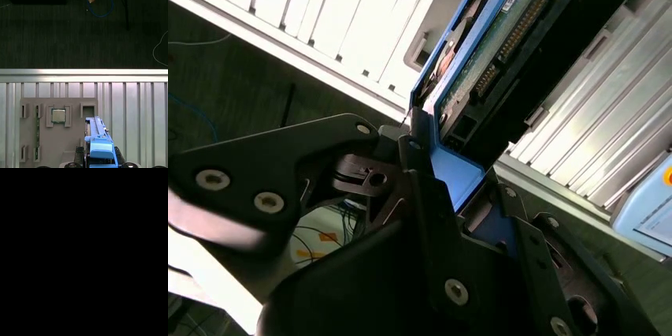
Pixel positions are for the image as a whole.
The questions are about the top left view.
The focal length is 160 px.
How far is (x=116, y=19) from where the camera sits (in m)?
1.286

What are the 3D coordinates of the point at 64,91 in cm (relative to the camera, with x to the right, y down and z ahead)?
(-5.2, 2.0, 44.0)

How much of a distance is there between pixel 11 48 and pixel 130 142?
1153 millimetres

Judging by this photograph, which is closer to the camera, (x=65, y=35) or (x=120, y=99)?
(x=120, y=99)

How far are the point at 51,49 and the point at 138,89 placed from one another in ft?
3.122

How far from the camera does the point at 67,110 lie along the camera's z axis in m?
0.423

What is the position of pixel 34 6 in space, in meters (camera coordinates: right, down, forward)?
(-0.390, -0.610, 1.274)

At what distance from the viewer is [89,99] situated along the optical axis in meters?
0.434

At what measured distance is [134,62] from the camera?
1.276 metres

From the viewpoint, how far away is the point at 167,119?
17.45 inches

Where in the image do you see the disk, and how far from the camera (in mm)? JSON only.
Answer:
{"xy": [99, 155], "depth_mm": 117}

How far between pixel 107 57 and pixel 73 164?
1206 mm

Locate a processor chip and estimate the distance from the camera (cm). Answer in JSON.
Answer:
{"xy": [58, 115], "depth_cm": 41.8}

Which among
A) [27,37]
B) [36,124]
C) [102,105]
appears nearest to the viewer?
[36,124]

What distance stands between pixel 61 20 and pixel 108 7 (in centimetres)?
39.2

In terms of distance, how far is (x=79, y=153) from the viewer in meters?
0.134

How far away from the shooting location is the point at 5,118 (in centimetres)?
43.4

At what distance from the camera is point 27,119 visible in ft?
1.405

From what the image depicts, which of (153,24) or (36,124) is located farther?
(153,24)
